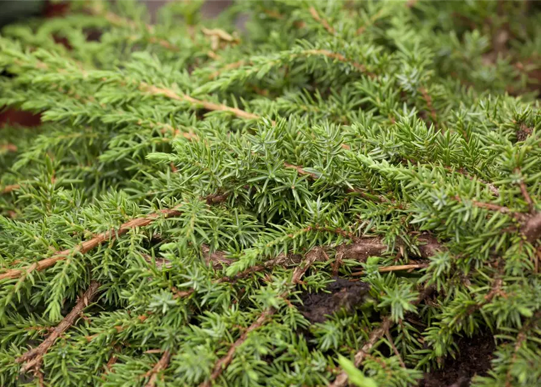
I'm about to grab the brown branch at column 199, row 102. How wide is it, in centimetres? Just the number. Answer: 0.4
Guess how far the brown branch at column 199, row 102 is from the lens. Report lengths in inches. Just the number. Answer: 19.8
